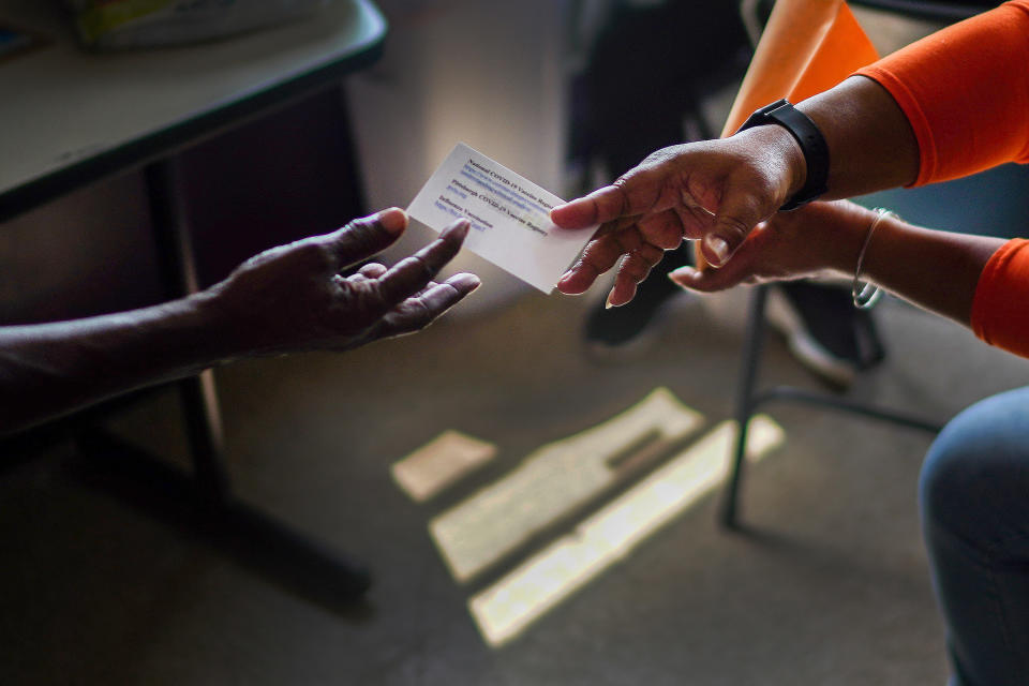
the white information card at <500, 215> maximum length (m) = 0.085
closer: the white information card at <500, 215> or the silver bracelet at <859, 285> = white information card
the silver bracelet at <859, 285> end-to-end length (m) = 0.063
